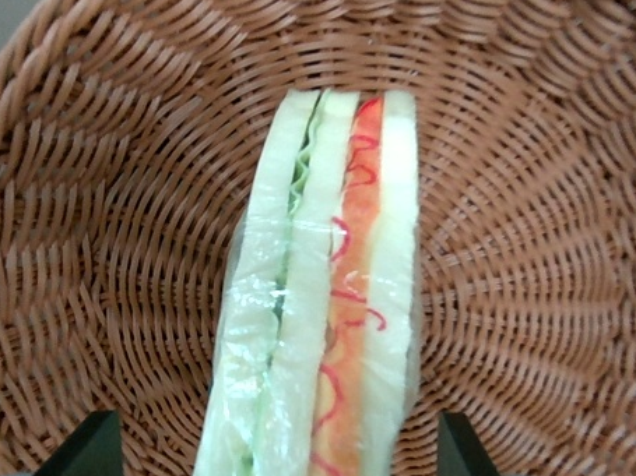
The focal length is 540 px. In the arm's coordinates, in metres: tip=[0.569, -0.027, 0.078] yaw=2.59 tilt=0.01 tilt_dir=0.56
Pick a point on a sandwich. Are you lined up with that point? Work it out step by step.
Sandwich: pixel (322, 324)
Going straight down, the gripper lands at: (283, 420)
Error right in the image ≈ 0.011 m
Error up in the image ≈ 0.035 m
Image right, in the arm's axes = (cos(yaw), sin(yaw)) = (cos(2.59), sin(2.59)) = (-0.852, 0.524)
Image up, in the arm's axes = (-sin(yaw), cos(yaw)) = (-0.524, -0.852)
Move = error right · image right + error up · image up = 0.011 · (-0.852, 0.524) + 0.035 · (-0.524, -0.852) = (-0.028, -0.024) m
New position = tip + move = (0.569, -0.027) + (-0.028, -0.024) = (0.541, -0.051) m
Distance to move = √((-0.028)² + (-0.024)²) = 0.037 m
Lined up (within 0.02 m)? 0.037 ≥ 0.02, so no
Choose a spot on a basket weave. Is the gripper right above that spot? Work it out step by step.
Basket weave: pixel (571, 256)
Going straight down, the gripper lands at: (283, 420)
Error right in the image ≈ 0.111 m
Error up in the image ≈ 0.038 m
Image right, in the arm's axes = (cos(yaw), sin(yaw)) = (cos(2.59), sin(2.59)) = (-0.852, 0.524)
Image up, in the arm's axes = (-sin(yaw), cos(yaw)) = (-0.524, -0.852)
Move = error right · image right + error up · image up = 0.111 · (-0.852, 0.524) + 0.038 · (-0.524, -0.852) = (-0.114, 0.026) m
New position = tip + move = (0.569, -0.027) + (-0.114, 0.026) = (0.455, -0.001) m
Distance to move = √((-0.114)² + 0.026²) = 0.117 m
Lined up (within 0.02 m)? 0.117 ≥ 0.02, so no
